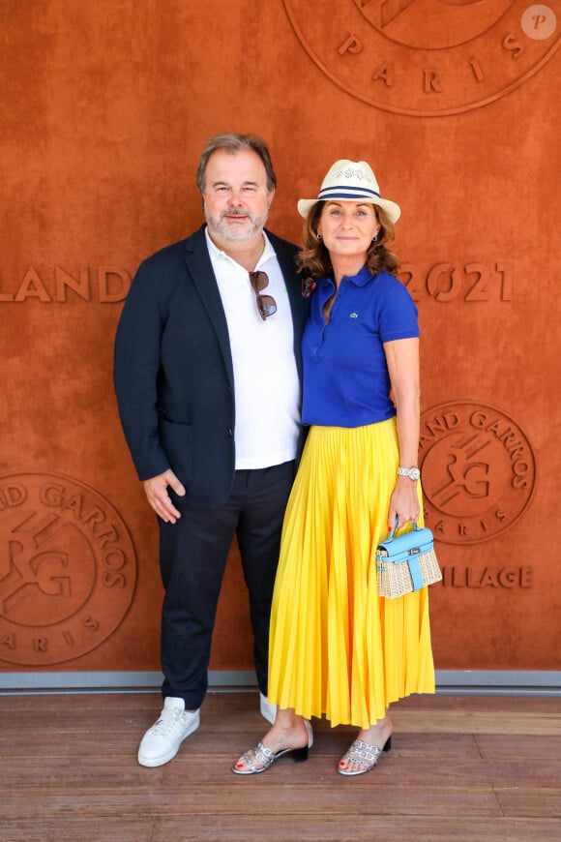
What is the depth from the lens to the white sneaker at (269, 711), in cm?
263.1
